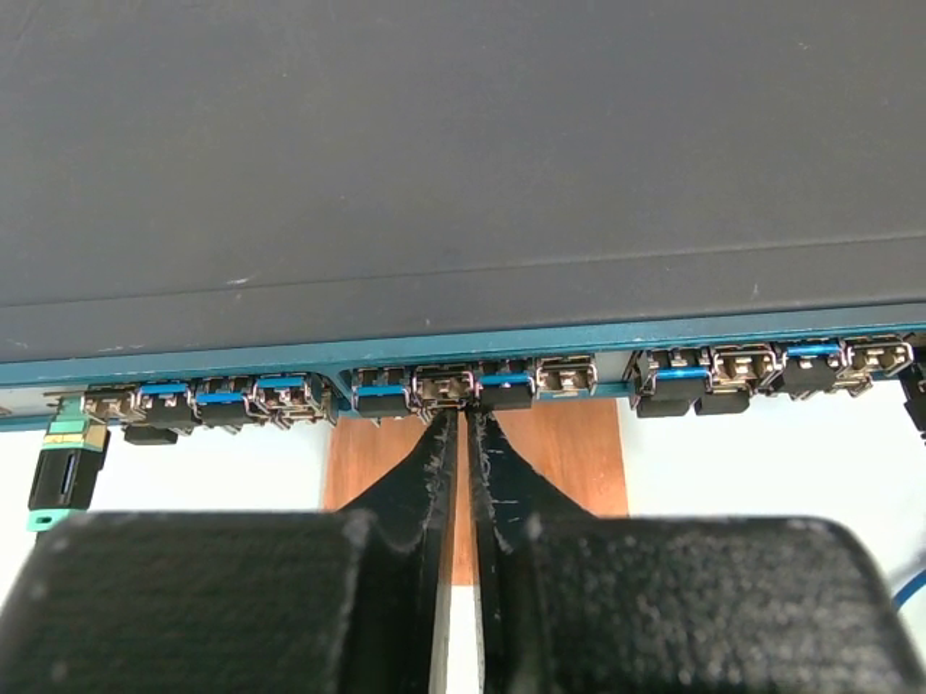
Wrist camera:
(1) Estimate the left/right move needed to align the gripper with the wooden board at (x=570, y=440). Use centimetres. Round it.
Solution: right: 8 cm
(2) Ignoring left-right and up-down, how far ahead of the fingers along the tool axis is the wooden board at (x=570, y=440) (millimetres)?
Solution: 132 mm
